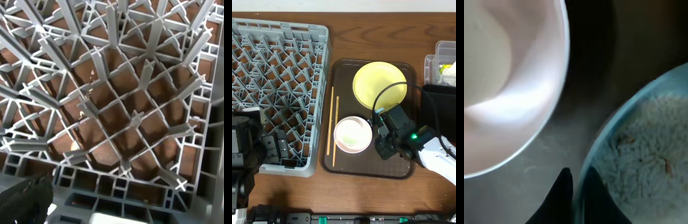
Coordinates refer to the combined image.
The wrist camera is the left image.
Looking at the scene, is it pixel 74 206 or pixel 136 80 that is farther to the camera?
pixel 136 80

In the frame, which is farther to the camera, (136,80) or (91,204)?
(136,80)

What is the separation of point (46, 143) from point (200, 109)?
0.21m

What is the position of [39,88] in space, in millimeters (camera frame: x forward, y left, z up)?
(289, 96, 31)

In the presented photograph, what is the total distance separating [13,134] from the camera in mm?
272

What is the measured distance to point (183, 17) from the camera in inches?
11.18

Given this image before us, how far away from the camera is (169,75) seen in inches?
10.46

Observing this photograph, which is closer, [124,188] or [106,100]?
[124,188]

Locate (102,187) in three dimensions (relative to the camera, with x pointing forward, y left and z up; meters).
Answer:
(0.263, 0.011, -0.096)

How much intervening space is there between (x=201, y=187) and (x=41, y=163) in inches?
8.19

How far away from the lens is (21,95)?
0.940ft

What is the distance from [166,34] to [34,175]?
26.1 cm

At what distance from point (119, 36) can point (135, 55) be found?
0.114 ft

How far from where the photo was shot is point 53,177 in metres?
0.27

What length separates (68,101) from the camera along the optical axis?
286 millimetres

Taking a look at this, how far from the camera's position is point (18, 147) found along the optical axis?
0.23 metres

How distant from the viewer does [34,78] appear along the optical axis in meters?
0.29
